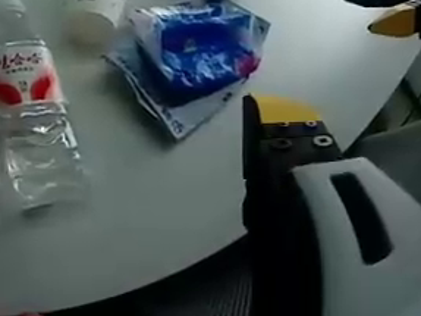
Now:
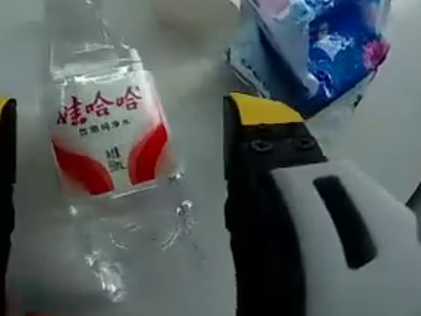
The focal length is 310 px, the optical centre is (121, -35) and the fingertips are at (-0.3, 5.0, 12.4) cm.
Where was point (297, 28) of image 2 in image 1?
[156, 38]
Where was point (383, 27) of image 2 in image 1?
[255, 45]
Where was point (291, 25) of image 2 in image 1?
[153, 35]
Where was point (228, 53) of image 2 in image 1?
[106, 54]
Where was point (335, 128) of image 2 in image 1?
[205, 115]
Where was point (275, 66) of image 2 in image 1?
[146, 67]
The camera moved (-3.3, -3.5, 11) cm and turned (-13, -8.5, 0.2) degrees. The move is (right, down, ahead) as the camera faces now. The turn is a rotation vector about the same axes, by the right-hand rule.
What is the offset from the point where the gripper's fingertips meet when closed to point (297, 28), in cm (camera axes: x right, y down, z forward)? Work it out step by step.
In image 1: (156, 38)
Lens distortion: too large to triangulate
Depth by eye ≈ 15.9 cm
Right of the camera ≈ 10.4 cm
Down from the camera ≈ 3.7 cm
Offset = (right, down, depth) - fingertips = (10.4, 3.7, 15.9) - (-0.3, 5.0, 12.4) = (10.7, -1.3, 3.5) cm
Is that point where the fingertips would close? no
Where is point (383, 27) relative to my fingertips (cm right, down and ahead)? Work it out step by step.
In image 1: (255, 45)
Lens distortion: too large to triangulate
Depth by eye ≈ 19.6 cm
Right of the camera ≈ 23.1 cm
Down from the camera ≈ 5.4 cm
Offset = (right, down, depth) - fingertips = (23.1, 5.4, 19.6) - (-0.3, 5.0, 12.4) = (23.4, 0.4, 7.2) cm
Is that point where the fingertips would close? no
